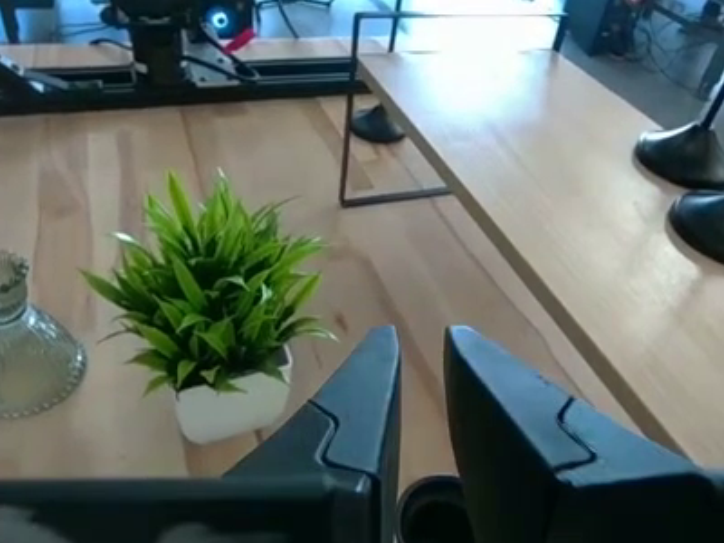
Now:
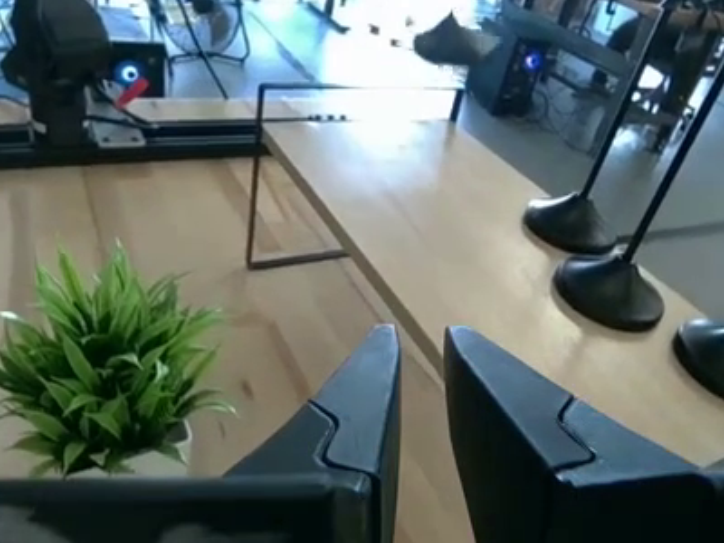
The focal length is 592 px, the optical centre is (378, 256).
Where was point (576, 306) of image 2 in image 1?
[693, 244]
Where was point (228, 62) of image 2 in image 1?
[314, 6]
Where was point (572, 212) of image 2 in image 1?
[691, 144]
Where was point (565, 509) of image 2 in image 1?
on the gripper
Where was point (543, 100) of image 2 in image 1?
[646, 37]
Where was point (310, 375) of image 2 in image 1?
[403, 310]
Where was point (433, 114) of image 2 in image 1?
[535, 44]
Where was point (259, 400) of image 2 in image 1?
[353, 333]
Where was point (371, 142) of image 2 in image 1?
[472, 72]
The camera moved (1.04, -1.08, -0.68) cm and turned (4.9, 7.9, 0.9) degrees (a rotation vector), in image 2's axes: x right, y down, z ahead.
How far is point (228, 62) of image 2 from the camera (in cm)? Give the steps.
Match in image 1: (314, 6)
Lens distortion: small
Corrected for the turn = (314, 6) rotated by (-4.9, -7.9, -0.9) degrees = (229, 60)
Disparity in y = 60 − 62 = -2 px, too small to triangulate
Estimated depth ≈ 332.3 cm
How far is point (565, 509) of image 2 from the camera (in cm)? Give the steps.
Match in image 1: it moves with the camera, so can't triangulate
Estimated depth ≈ 5.9 cm
